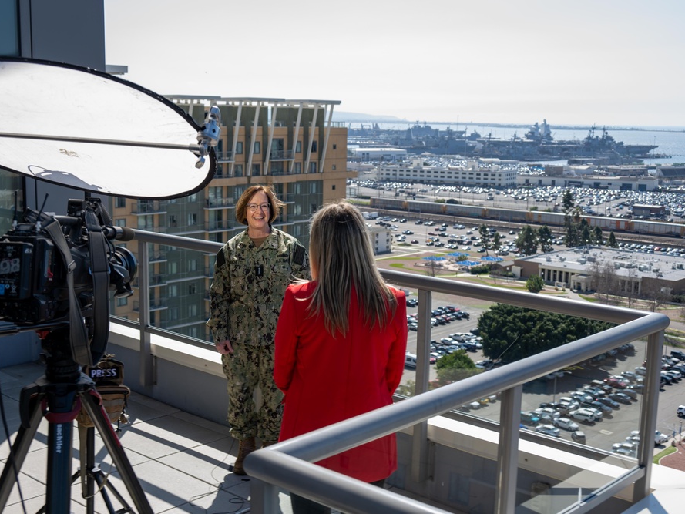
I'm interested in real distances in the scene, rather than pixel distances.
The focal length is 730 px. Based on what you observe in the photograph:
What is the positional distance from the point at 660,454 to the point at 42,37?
4.77 metres

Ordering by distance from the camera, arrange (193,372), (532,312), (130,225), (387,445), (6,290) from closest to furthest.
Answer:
(387,445), (6,290), (532,312), (193,372), (130,225)

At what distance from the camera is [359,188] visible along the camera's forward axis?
64687 mm

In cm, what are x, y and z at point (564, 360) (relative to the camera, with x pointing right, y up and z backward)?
(66, -31, -217)

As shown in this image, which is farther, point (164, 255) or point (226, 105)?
point (226, 105)

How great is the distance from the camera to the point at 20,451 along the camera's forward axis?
7.14 feet

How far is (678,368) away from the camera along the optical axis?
12.0 feet

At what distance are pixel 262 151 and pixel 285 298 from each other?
3377 centimetres

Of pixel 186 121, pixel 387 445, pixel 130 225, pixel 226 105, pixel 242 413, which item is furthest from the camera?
pixel 226 105

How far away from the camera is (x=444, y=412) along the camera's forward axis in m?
1.61

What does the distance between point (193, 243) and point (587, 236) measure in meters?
36.9

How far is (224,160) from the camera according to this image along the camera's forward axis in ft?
96.3

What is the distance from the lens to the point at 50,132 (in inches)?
102

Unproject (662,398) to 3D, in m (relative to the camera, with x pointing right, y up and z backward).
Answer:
(1.27, -0.56, -2.90)

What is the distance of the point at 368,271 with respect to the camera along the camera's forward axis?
217 centimetres

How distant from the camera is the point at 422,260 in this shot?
2459cm

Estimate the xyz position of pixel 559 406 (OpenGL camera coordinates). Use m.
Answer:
(0.70, -0.48, -2.37)

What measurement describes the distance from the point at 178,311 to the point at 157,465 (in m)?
1.18

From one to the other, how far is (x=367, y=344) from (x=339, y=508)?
3.49 ft

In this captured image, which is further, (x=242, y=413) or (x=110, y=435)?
(x=242, y=413)

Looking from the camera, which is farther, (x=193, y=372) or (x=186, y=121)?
(x=193, y=372)

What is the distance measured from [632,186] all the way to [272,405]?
6474 centimetres

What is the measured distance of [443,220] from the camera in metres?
53.6
